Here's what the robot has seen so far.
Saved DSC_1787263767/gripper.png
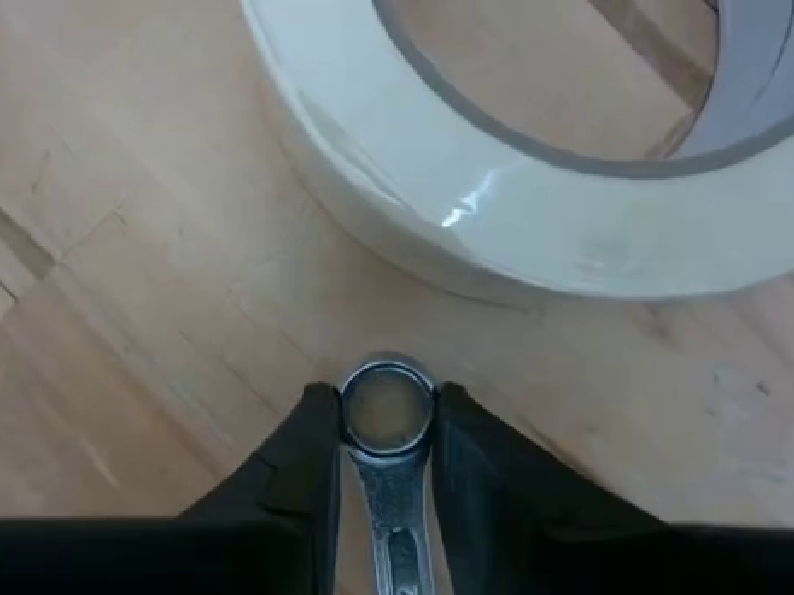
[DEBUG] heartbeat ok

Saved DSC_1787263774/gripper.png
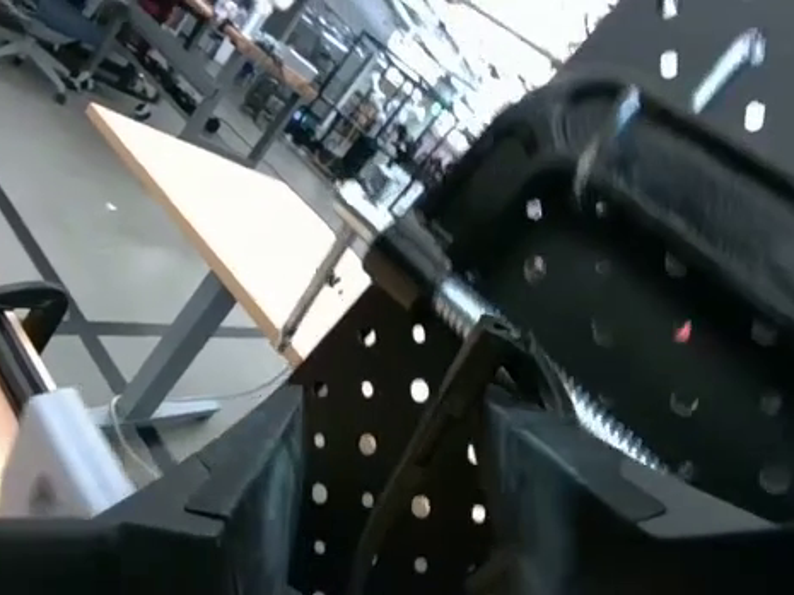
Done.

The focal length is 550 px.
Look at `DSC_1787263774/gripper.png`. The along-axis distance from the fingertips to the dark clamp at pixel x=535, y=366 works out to 1 inch.
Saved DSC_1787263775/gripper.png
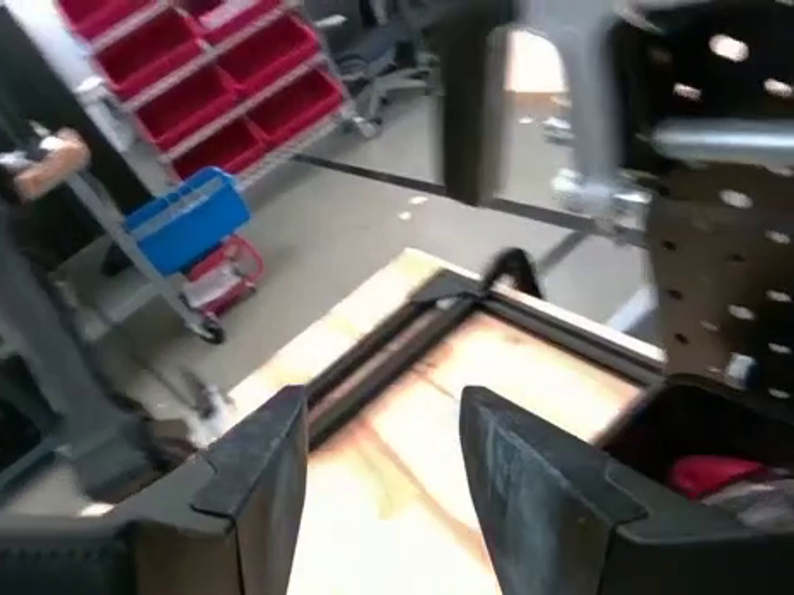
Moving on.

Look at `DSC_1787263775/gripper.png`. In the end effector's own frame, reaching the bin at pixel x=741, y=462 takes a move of 6 inches to the right, 3 inches down and 4 inches forward.
